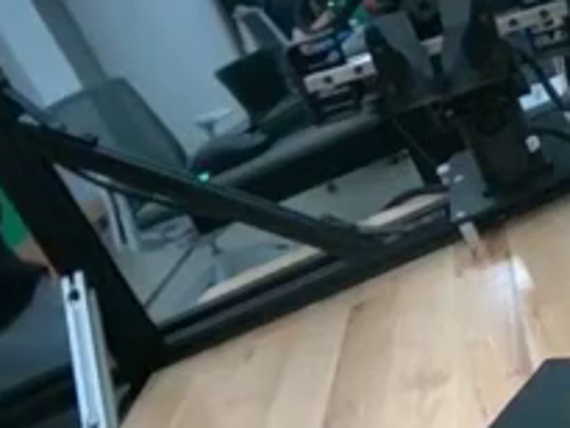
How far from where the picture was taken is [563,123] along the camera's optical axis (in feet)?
2.47

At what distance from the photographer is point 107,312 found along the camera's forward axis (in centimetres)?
81.9

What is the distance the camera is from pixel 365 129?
3.952 feet

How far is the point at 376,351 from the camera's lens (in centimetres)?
63.1

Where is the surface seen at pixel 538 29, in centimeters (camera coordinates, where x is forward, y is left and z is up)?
(55.7, -15.9, 11.7)

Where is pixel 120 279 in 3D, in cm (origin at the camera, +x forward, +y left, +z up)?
(82.2, 13.1, -5.6)

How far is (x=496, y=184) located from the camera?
0.74 metres

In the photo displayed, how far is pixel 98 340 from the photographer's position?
79.2 cm

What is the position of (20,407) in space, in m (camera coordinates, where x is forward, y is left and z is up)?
(0.839, 0.214, -0.164)

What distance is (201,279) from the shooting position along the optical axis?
2.924ft

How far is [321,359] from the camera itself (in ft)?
2.20

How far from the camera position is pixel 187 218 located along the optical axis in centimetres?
84.7
